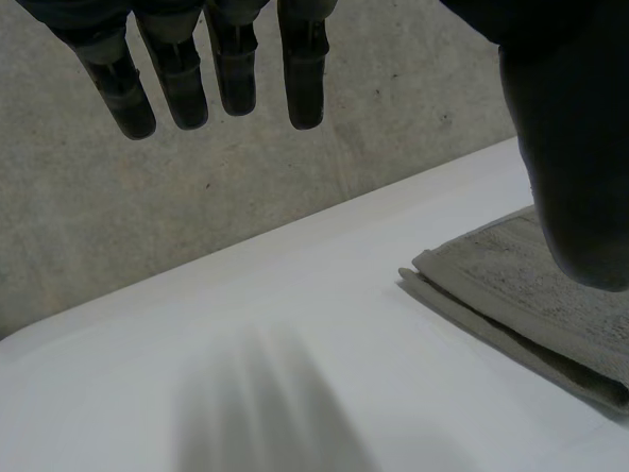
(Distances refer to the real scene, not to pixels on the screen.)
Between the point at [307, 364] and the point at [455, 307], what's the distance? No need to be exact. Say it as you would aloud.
one hundred nine millimetres

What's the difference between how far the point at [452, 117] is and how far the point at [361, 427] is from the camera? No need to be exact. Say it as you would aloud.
five hundred twenty-five millimetres

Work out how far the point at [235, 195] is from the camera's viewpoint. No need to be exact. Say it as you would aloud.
six hundred fifty millimetres

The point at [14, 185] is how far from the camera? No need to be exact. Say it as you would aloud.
five hundred sixty millimetres

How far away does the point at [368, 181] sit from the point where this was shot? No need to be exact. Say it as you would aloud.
seven hundred thirteen millimetres

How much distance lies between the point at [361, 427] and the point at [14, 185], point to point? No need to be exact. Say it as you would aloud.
five hundred seventy-eight millimetres

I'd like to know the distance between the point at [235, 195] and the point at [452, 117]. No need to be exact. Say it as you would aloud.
four hundred two millimetres

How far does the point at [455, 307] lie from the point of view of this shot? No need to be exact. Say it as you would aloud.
two hundred eighty-eight millimetres

